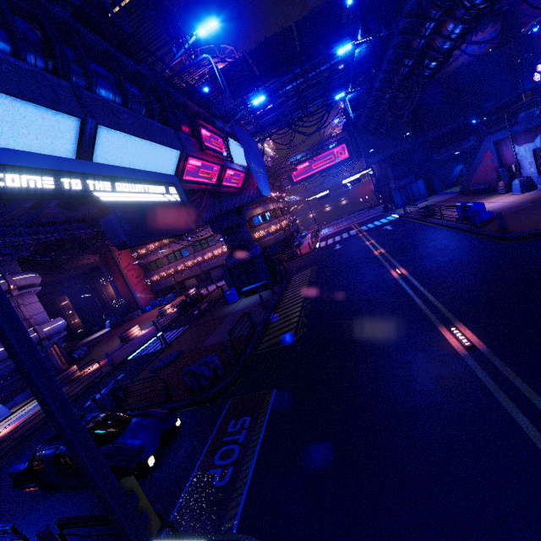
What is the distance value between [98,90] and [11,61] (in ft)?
10.0

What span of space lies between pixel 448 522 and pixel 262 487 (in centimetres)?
350

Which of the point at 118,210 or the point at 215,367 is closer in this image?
the point at 118,210

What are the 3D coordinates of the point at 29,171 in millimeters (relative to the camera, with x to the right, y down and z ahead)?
(-3442, -1416, 3857)

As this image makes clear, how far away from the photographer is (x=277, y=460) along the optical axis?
6387 mm

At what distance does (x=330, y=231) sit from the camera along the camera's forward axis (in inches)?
1908

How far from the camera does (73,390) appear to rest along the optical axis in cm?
1769

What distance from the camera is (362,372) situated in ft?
26.8

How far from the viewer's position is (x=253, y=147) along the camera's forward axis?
25156 millimetres

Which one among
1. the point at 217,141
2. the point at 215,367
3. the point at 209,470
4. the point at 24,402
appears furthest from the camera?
the point at 24,402

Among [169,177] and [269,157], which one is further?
[269,157]

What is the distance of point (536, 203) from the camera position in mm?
16125

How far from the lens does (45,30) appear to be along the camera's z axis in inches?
269

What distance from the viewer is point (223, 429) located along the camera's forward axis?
27.0 feet

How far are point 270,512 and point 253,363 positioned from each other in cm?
644

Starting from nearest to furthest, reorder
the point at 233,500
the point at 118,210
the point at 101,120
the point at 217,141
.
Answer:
1. the point at 118,210
2. the point at 233,500
3. the point at 101,120
4. the point at 217,141

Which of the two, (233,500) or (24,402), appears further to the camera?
(24,402)

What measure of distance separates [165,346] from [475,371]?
17.9 metres

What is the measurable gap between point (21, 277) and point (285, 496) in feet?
88.4

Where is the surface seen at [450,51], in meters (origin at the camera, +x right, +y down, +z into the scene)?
(10.79, -13.18, 16.25)

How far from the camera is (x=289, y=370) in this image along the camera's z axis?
32.5 ft

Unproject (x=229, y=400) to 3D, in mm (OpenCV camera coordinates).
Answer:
(-1461, 4624, 9641)

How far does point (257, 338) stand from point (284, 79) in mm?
26214
